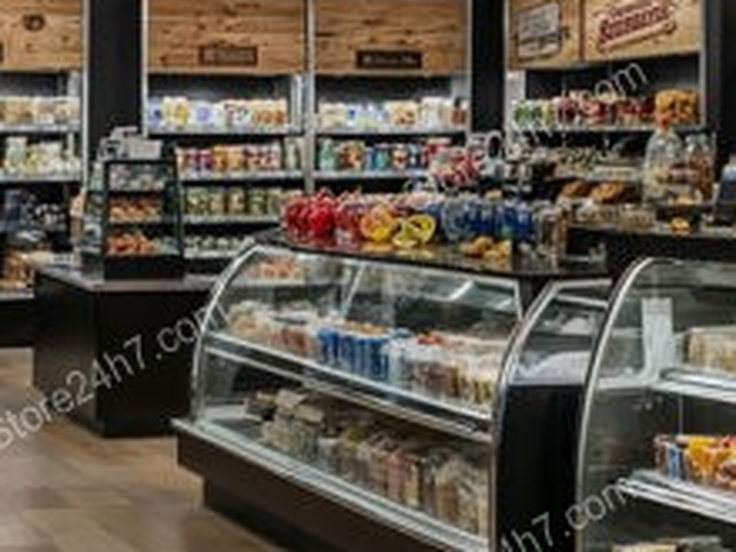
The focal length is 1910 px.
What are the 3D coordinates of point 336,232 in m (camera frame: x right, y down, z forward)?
(-0.12, -0.17, 7.30)

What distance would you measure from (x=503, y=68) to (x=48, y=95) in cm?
332

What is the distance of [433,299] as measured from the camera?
6.38 metres

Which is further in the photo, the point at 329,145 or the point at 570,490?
the point at 329,145

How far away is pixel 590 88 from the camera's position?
1314 cm

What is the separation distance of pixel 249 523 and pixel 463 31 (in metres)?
7.48

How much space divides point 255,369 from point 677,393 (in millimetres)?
2862

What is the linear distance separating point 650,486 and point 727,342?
417 millimetres

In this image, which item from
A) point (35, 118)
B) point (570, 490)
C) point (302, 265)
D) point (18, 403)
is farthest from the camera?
point (35, 118)

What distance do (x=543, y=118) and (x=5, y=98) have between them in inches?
149

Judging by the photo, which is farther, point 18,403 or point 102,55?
point 102,55

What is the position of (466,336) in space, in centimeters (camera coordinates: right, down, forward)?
(31, 19, 611)

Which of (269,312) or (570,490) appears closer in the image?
(570,490)

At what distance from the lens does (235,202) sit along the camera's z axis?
13.6m

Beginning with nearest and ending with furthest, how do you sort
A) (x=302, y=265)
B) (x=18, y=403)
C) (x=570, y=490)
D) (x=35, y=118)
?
(x=570, y=490), (x=302, y=265), (x=18, y=403), (x=35, y=118)

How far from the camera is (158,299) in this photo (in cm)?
960

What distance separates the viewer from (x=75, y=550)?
6.88 metres

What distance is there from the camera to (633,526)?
5006 mm

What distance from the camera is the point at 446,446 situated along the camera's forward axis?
616 cm

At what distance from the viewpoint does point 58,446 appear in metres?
9.13

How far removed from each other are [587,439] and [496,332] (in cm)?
101

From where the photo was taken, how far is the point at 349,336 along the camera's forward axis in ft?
22.1

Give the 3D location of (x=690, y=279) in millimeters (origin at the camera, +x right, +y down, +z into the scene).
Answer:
(821, 8, 4906)
